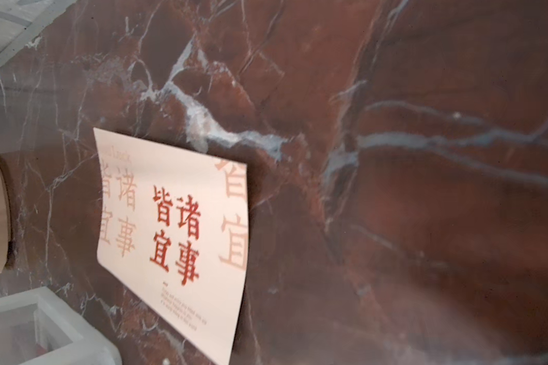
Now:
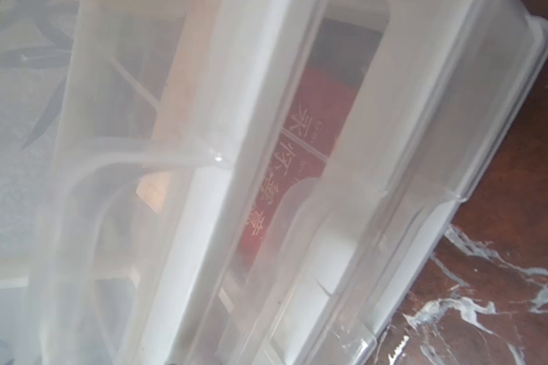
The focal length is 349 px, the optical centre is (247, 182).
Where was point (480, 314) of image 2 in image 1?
out of view
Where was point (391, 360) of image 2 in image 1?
out of view
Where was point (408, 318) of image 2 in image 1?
out of view
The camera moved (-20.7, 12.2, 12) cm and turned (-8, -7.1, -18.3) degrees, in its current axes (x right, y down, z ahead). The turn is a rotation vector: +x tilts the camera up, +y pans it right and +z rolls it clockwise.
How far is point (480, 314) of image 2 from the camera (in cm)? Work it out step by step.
Match in image 1: out of view, so can't triangulate
Estimated depth ≈ 16.0 cm
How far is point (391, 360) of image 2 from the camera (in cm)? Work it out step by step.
Match in image 1: out of view, so can't triangulate
Estimated depth ≈ 19.0 cm
